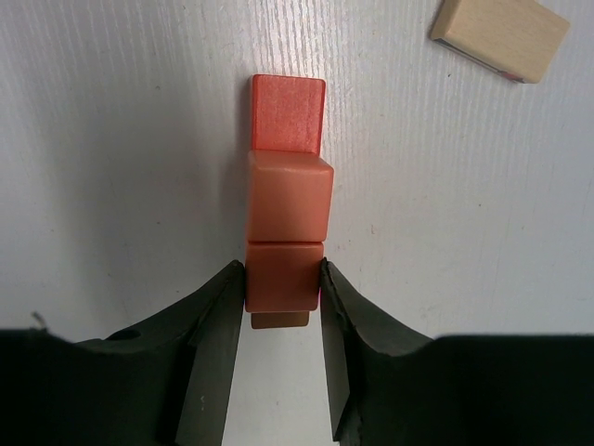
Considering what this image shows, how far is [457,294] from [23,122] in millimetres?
257

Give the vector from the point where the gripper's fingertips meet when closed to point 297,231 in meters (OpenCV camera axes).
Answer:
(0.006, -0.015, -0.013)

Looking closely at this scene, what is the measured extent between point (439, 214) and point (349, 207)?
2.23 inches

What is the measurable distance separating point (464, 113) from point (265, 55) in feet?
0.360

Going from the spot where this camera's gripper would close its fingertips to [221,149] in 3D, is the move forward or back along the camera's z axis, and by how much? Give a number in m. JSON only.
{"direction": "forward", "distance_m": 0.029}

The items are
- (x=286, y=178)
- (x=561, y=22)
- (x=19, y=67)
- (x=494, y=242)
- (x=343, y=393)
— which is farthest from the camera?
(x=494, y=242)

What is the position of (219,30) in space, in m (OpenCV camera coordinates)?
(-0.034, -0.088, 0.160)

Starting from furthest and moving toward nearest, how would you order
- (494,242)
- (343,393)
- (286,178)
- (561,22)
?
1. (494,242)
2. (561,22)
3. (286,178)
4. (343,393)

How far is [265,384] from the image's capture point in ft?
0.779

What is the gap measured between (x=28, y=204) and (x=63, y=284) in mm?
45

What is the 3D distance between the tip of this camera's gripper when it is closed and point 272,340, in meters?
0.093

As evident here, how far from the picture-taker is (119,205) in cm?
17.9

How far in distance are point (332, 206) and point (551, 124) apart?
0.445 feet

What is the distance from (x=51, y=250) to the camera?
0.594 ft

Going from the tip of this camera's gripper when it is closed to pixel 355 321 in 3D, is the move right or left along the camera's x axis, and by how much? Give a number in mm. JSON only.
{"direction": "right", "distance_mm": 20}

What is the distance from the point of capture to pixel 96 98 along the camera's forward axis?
160mm

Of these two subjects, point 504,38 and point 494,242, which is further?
point 494,242

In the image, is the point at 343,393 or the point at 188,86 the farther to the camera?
the point at 188,86

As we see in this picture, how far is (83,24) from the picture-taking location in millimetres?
150

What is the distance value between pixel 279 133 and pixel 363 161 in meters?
0.060

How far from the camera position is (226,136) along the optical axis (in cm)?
17.7

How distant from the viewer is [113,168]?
0.565 ft

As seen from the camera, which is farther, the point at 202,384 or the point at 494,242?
the point at 494,242

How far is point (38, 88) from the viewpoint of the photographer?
15.5 cm

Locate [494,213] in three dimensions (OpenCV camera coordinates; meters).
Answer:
(0.121, -0.009, 0.222)

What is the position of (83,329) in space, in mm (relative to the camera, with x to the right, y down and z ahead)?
(-119, 56, 200)

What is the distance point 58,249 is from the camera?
181 millimetres
